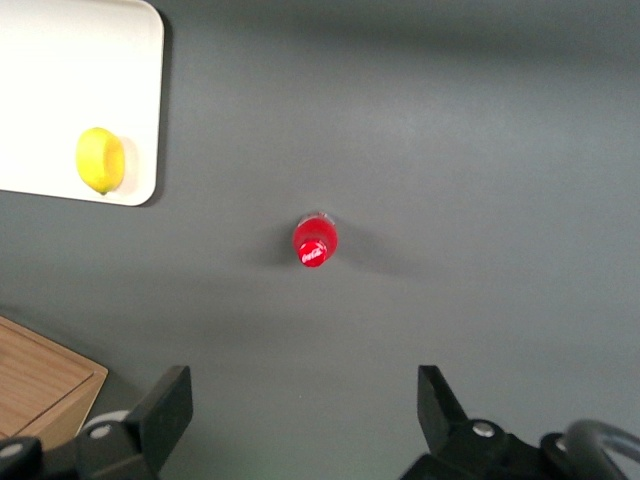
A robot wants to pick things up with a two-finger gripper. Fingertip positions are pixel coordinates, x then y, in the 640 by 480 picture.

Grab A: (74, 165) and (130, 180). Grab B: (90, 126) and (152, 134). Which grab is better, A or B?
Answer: A

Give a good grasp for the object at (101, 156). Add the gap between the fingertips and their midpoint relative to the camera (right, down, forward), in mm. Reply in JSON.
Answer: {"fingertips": [[72, 160], [133, 164]], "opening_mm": 81, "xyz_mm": [-293, -103, 506]}

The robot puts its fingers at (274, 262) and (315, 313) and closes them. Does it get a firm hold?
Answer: No

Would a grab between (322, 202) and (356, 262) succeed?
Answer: No

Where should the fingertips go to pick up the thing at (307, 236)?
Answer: [[286, 238], [335, 243]]

